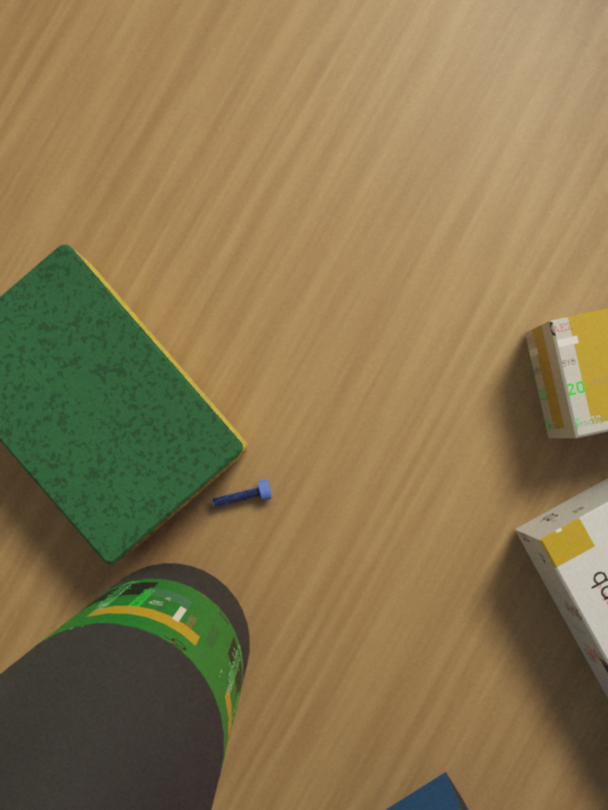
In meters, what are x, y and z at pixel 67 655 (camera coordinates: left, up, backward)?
(0.053, -0.056, -0.210)

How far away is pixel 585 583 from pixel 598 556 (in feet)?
0.033

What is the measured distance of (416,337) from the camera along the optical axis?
0.355 meters

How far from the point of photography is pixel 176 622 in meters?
0.259

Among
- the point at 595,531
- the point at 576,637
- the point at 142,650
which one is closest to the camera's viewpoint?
the point at 142,650

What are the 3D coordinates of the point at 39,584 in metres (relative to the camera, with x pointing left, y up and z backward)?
(0.099, -0.067, -0.352)

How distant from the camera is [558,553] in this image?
0.315m

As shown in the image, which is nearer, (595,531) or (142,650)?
(142,650)

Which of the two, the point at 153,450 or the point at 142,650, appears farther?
the point at 153,450

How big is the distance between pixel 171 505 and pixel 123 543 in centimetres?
2.0

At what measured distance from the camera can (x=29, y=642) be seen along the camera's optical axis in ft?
1.151

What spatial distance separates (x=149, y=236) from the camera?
1.169 feet

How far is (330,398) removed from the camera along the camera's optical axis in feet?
1.162

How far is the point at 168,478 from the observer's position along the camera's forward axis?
0.320 meters

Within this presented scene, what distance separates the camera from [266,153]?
357 millimetres

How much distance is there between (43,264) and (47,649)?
15.4cm

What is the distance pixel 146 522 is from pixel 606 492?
0.161 metres
